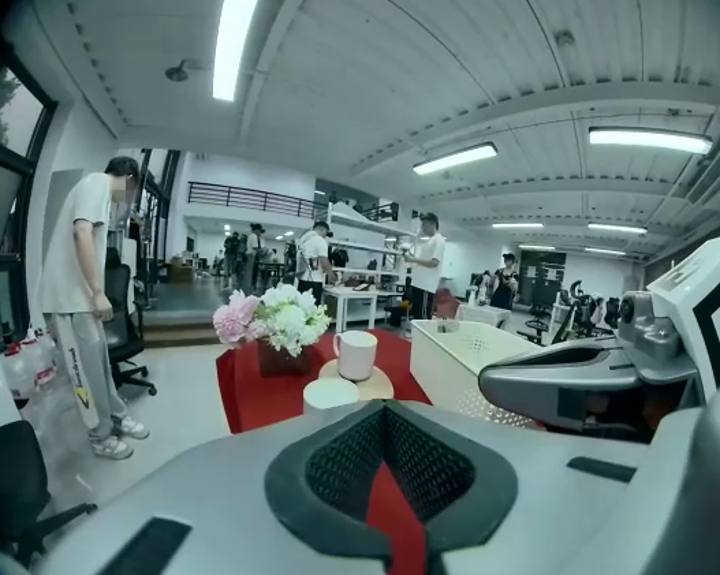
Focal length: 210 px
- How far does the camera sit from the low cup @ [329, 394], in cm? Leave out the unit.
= 27.1
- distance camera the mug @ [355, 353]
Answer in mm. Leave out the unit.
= 424
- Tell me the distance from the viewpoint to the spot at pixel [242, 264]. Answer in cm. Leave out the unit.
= 424.2
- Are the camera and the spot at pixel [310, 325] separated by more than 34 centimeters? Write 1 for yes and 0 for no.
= 1
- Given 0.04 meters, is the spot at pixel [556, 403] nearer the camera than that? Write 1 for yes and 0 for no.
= 0
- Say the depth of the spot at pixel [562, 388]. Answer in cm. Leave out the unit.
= 7.0
